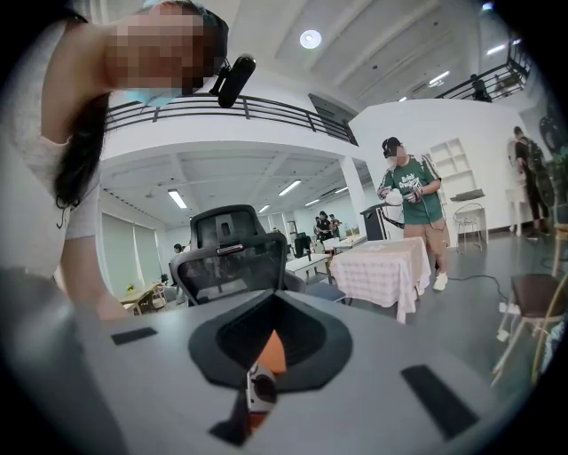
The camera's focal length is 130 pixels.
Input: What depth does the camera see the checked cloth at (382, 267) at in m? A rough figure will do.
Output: It's roughly 0.7 m from the lens.
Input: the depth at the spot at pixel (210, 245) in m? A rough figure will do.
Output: Looks like 0.5 m.
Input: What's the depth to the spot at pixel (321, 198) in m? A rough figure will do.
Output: It's about 4.6 m away.
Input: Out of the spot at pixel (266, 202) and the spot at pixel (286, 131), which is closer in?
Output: The nearer one is the spot at pixel (286, 131).
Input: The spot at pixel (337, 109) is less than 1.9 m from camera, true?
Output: no
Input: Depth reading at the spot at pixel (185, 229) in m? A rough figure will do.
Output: 3.8 m from the camera.
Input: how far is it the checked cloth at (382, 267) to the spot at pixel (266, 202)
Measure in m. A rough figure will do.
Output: Best guess: 4.0 m.
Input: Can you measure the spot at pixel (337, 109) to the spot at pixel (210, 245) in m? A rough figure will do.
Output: About 5.3 m apart.
